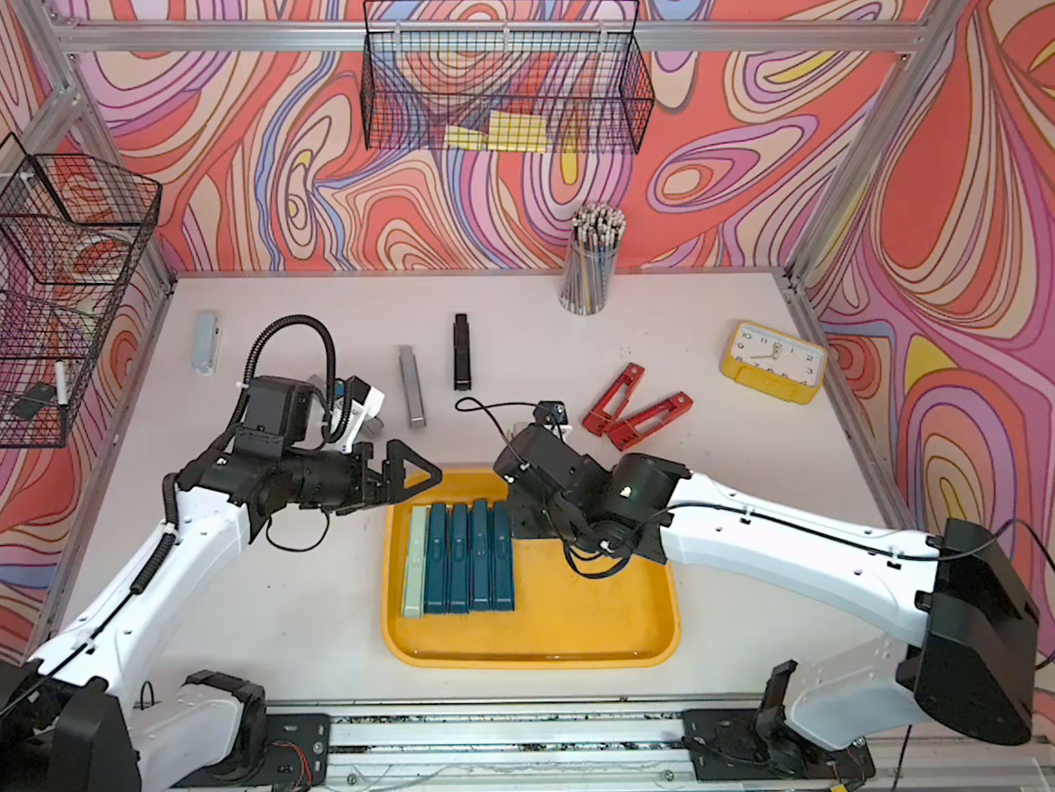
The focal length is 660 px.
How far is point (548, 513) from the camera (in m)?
0.666
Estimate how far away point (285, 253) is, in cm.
123.8
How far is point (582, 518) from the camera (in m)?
0.593
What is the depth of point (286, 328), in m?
0.663
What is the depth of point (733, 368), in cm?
107.1
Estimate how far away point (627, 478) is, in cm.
57.2
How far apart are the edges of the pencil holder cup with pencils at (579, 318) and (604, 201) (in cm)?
20.8
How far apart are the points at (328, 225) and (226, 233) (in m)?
0.187
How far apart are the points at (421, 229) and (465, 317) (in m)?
0.196
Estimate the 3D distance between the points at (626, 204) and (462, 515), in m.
0.617
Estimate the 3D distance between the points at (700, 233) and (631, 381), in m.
0.353
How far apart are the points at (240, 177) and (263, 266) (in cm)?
19.6
